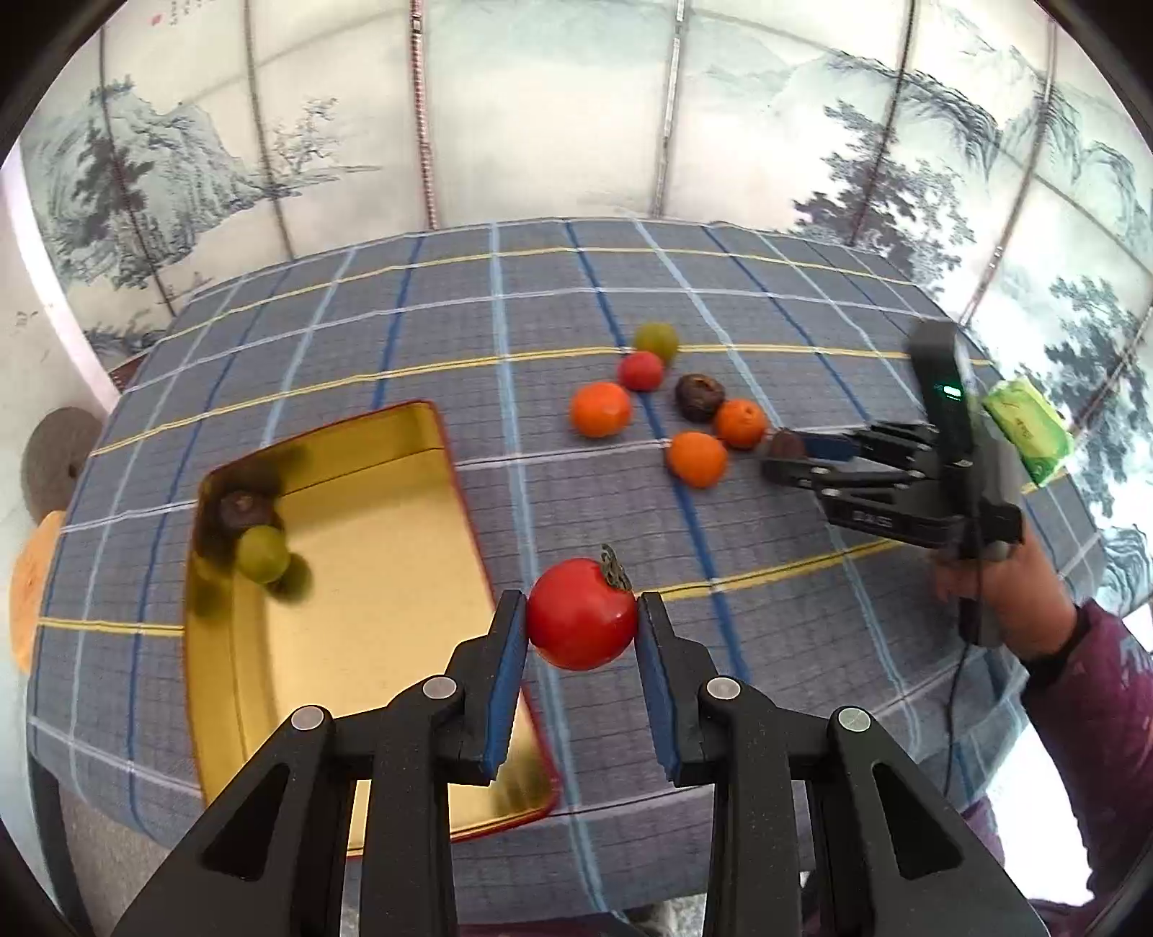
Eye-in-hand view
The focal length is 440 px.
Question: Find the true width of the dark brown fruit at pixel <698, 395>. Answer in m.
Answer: 0.036 m

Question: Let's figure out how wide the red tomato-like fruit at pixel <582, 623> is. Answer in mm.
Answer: 31 mm

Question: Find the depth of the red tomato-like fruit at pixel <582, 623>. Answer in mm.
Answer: 111 mm

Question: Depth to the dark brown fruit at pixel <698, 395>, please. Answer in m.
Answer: 0.312 m

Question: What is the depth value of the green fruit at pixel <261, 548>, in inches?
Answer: 8.4 in

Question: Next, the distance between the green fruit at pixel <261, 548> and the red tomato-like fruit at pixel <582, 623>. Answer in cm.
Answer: 21.4 cm

